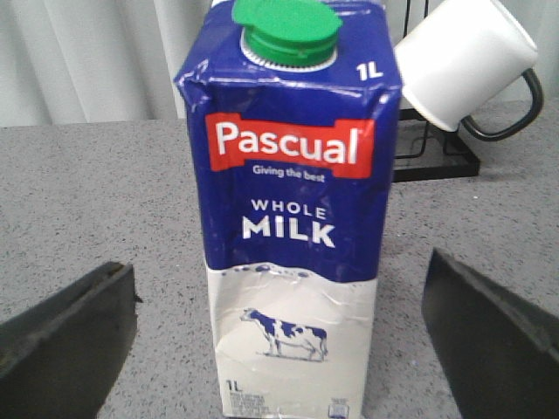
**Could you estimate how far the spot at pixel (391, 154) is from the camera?
A. 6.5 centimetres B. 65.3 centimetres C. 14.1 centimetres D. 30.3 centimetres**
C.

**How far back from the lens is the spot at pixel (521, 348)?
A. 3.9 centimetres B. 1.3 centimetres C. 6.9 centimetres D. 2.2 centimetres**
C.

**what depth is the spot at pixel (487, 314) at
A. 3.6 centimetres B. 1.6 centimetres C. 7.8 centimetres**
C.

**In terms of depth, which comes first from the camera: the spot at pixel (93, 133) or the spot at pixel (273, 216)?
A. the spot at pixel (273, 216) B. the spot at pixel (93, 133)**
A.

